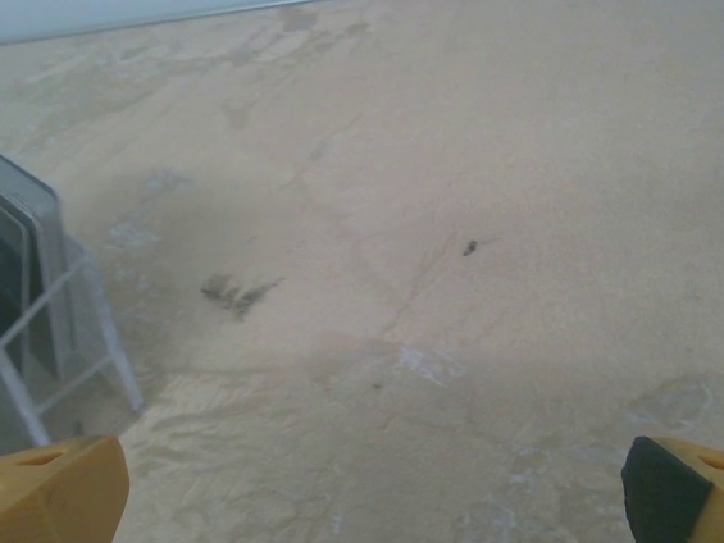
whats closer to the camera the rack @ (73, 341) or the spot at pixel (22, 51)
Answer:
The rack @ (73, 341).
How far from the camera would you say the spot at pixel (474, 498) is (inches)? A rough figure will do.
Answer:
6 inches.
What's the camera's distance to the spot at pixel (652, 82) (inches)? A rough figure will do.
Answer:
10 inches.
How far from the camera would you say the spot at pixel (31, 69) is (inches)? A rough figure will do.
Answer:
15 inches.
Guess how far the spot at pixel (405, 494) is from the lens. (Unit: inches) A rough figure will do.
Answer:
6 inches.
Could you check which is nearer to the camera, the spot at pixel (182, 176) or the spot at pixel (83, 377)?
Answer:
The spot at pixel (83, 377).
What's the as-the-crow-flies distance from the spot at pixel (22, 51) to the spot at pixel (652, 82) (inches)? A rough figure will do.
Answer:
18 inches.
